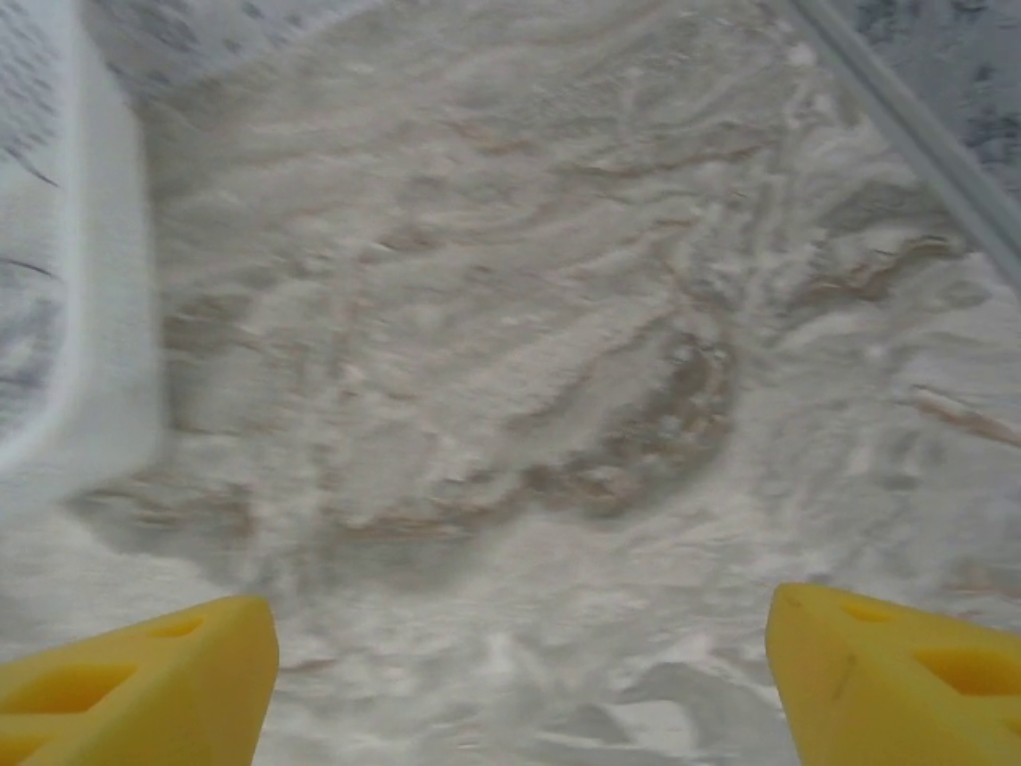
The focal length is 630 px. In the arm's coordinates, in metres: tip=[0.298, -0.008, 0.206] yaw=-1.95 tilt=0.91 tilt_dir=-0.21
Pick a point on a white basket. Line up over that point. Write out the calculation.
White basket: at (80, 390)
Spot straight below the gripper: (616, 660)
Gap right in the image ≈ -0.187 m
Gap up in the image ≈ 0.094 m
Image right, in the arm's axes = (cos(yaw), sin(yaw)) = (cos(-1.95), sin(-1.95)) = (-0.370, -0.929)
Image up, in the arm's axes = (-sin(yaw), cos(yaw)) = (0.929, -0.370)
Move = gap right × image right + gap up × image up = -0.187 × (-0.370, -0.929) + 0.094 × (0.929, -0.370) = (0.157, 0.139) m
Target = tip + move = (0.298, -0.008) + (0.157, 0.139) = (0.455, 0.131) m
Distance to move = √(0.157² + 0.139²) = 0.210 m
Lined up already (within 0.02 m)? 0.210 ≥ 0.02, so no
